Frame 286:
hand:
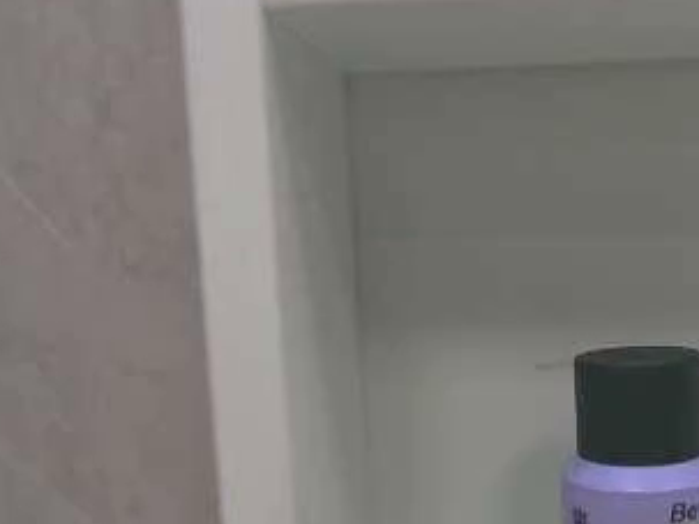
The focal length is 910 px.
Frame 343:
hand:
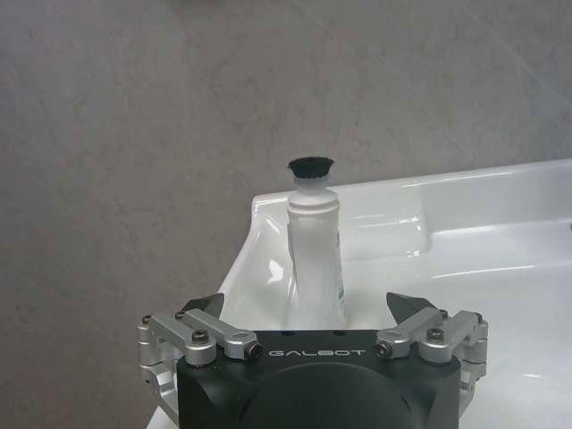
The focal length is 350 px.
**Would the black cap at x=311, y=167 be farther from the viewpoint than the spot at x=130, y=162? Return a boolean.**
false

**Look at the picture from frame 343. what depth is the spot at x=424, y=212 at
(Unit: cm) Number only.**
41.4

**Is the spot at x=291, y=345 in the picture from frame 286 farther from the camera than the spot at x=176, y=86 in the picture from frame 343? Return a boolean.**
false

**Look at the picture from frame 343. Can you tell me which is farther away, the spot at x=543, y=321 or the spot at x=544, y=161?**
spot at x=544, y=161

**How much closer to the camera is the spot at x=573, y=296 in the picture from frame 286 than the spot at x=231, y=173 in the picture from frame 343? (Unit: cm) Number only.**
18.4

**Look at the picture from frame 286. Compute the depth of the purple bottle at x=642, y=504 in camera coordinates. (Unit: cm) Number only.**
21.1

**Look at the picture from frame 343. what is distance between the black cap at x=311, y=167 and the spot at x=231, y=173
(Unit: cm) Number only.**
24.0

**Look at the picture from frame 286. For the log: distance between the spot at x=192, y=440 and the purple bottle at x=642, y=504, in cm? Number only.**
15.8

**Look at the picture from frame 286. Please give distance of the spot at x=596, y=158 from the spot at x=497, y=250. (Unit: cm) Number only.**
4.2

